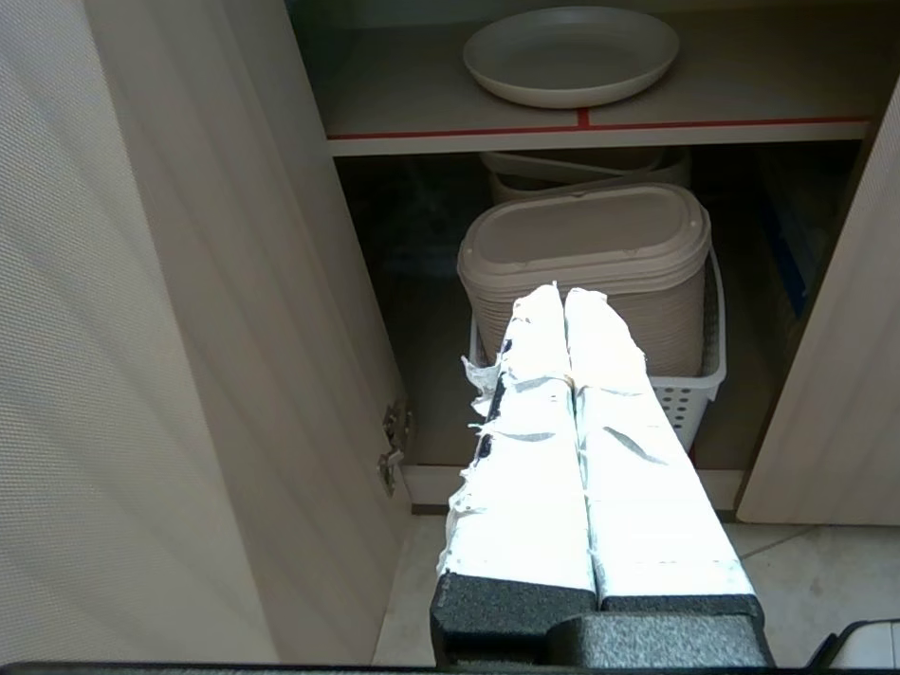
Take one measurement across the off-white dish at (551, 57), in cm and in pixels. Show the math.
Real span: about 19.7 cm
Edge pixels: (464, 57), (675, 57)
Span in the image = 675 - 464 = 211 px
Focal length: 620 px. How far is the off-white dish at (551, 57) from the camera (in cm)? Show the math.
Depth = focal length * real span / span in the image = 620 * 19.7 / 211 = 57.9 cm
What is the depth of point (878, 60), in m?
0.55
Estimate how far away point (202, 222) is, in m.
0.36
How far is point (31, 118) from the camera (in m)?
0.25
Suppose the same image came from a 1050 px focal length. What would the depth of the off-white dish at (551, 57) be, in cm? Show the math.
Depth = focal length * real span / span in the image = 1050 * 19.7 / 211 = 98.0 cm
